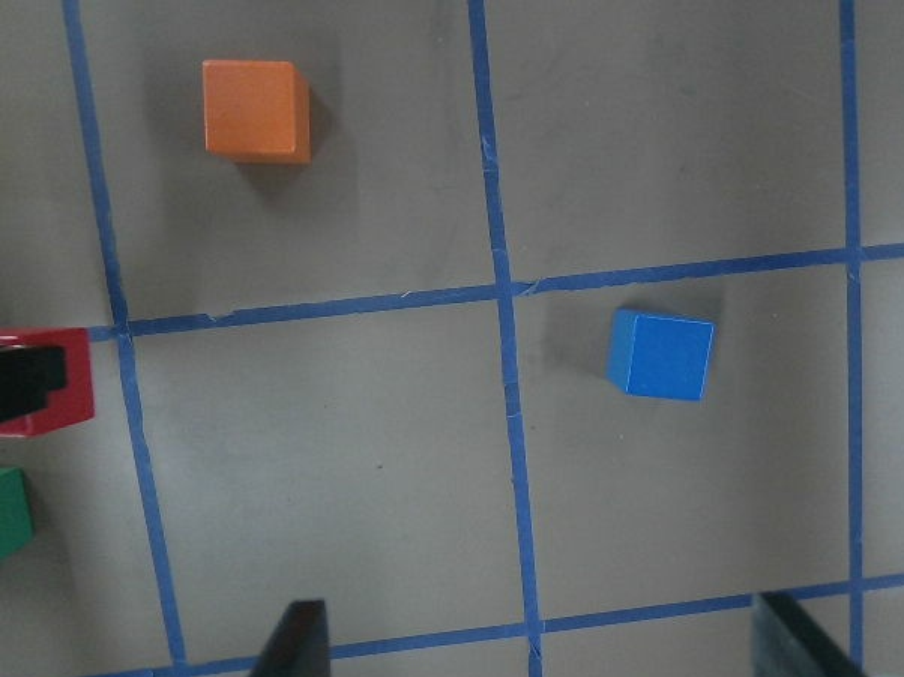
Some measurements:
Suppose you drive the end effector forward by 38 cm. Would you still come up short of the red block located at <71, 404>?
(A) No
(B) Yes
A
